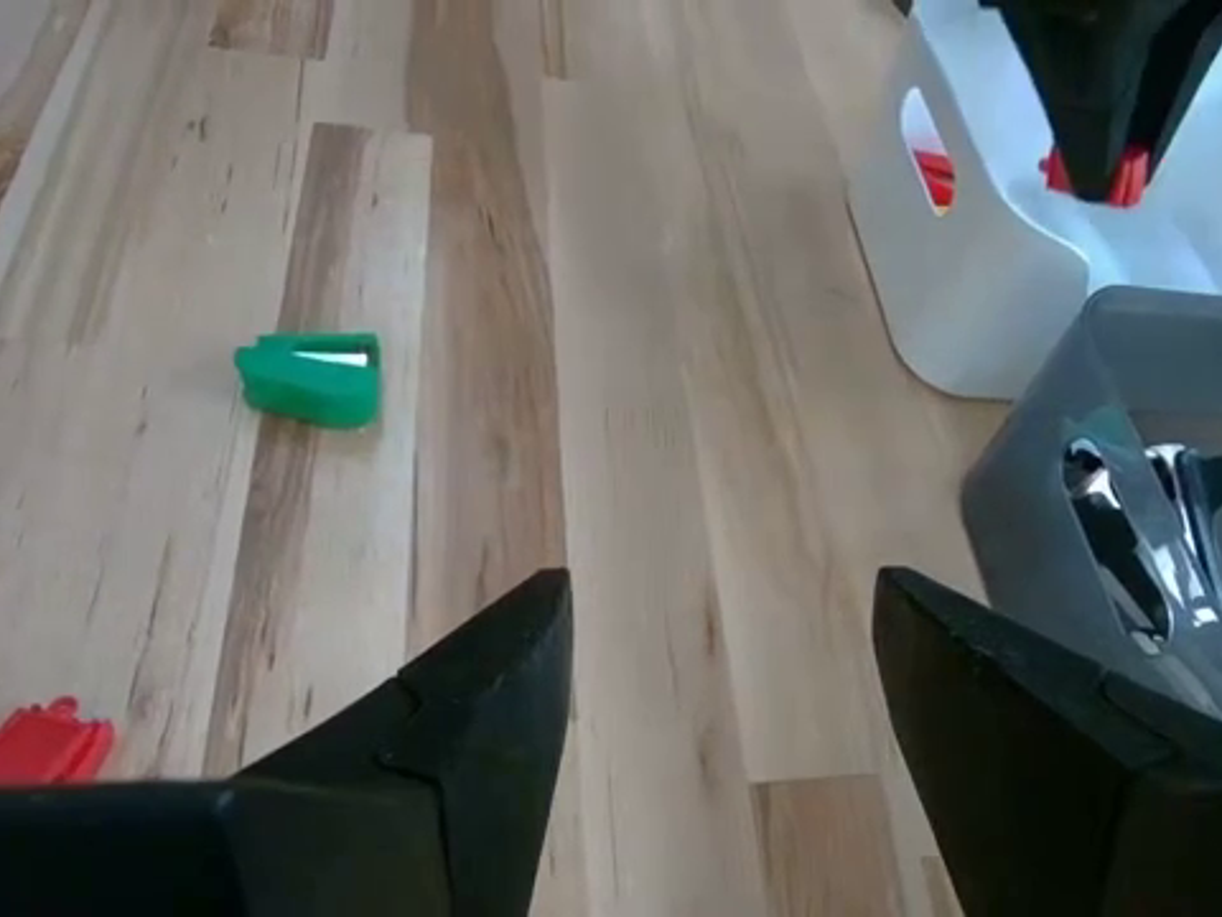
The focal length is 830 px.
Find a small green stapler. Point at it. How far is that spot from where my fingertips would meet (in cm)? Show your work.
Where the fingertips would meet: at (737, 600), depth ≈ 10.9 cm
Small green stapler: at (311, 378), depth ≈ 23.2 cm
Ahead = object depth - fingertip depth = 23.2 - 10.9 = 12.3 cm
Right of the fingertips ≈ -10.8 cm
Down from the fingertips ≈ -4.2 cm
Distance = sqrt(ahead^2 + right^2 + down^2) = sqrt(12.3^2 + (-10.8)^2 + (-4.2)^2) = 16.9 cm
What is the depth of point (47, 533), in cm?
20.8
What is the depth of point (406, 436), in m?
0.25
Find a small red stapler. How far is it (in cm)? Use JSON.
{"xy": [34, 747], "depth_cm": 16.9}
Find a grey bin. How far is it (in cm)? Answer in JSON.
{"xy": [1174, 551], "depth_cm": 18.9}
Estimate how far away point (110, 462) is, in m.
0.22
